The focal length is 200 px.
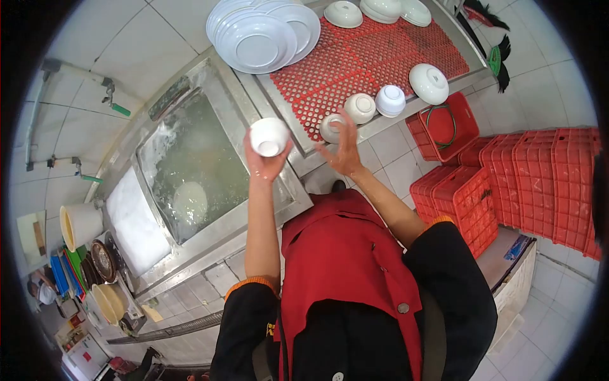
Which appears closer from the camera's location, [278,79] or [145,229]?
[278,79]

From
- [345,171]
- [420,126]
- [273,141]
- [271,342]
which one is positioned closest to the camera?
[271,342]

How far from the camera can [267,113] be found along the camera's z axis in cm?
54.5

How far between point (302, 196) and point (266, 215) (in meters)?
0.170

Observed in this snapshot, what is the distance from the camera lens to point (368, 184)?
1.498 feet

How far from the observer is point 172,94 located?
1.564 ft

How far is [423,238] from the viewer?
1.110 feet

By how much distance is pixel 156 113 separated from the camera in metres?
0.486

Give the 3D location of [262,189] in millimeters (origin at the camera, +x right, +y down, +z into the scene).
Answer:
(-106, -20, 439)

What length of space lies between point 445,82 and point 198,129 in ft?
2.939

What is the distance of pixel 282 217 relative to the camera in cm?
58.1

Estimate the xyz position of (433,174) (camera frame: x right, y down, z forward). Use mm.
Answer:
(986, -184, 1310)

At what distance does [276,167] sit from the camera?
0.461 metres

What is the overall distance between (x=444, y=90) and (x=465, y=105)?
1086 millimetres

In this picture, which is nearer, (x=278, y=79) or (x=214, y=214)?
(x=278, y=79)

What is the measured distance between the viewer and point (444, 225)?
0.323 metres

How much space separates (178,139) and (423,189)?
150.0cm

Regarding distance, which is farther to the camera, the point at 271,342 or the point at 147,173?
the point at 147,173

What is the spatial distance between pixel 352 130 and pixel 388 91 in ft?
0.626

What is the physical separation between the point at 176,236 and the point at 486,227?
173.0 centimetres

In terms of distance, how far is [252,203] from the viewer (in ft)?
1.429

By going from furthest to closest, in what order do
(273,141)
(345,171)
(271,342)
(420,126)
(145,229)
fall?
1. (420,126)
2. (145,229)
3. (345,171)
4. (273,141)
5. (271,342)

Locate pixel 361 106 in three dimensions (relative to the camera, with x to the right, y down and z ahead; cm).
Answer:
(14.8, -25.7, 49.3)
